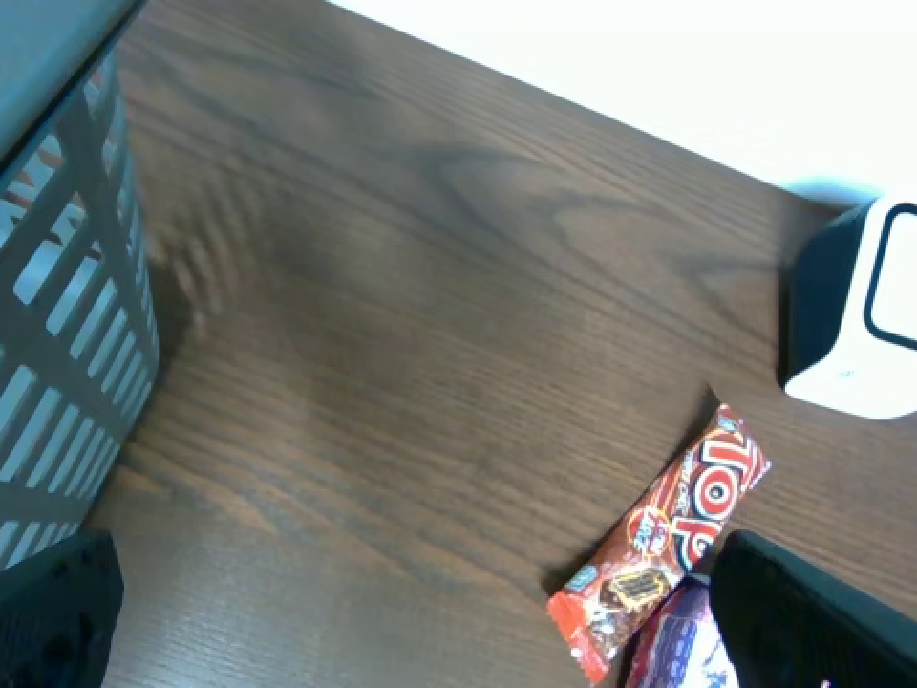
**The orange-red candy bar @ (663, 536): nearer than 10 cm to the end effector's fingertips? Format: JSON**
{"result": false}

